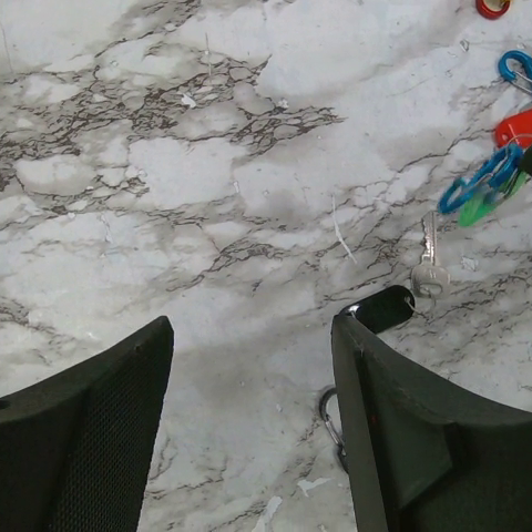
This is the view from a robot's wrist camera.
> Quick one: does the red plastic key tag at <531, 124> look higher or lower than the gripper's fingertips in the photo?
The red plastic key tag at <531, 124> is higher in the photo.
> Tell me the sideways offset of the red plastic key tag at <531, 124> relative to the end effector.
6.9 in to the right, more or less.
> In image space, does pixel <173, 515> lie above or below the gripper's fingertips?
Pixel <173, 515> appears below the gripper's fingertips in the photo.
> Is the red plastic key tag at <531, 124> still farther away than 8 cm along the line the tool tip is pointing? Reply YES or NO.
YES
